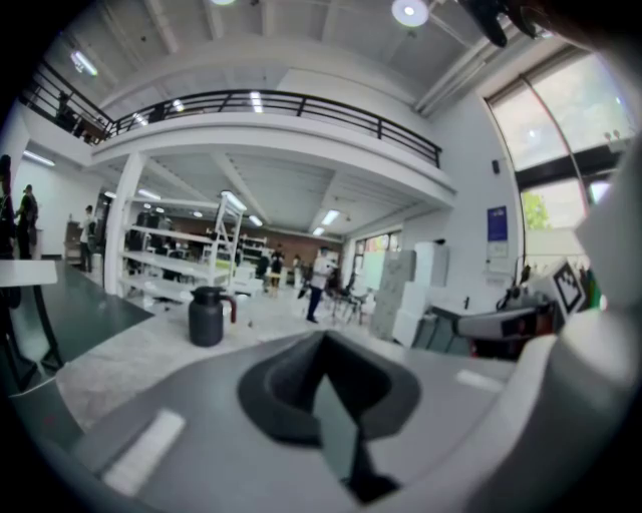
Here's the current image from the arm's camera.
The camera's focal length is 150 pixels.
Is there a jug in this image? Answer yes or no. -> yes
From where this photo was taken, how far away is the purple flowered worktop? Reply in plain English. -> I can't spot any purple flowered worktop.
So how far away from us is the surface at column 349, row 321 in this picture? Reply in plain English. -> Along the camera's viewing axis, the surface at column 349, row 321 is 342 centimeters out.
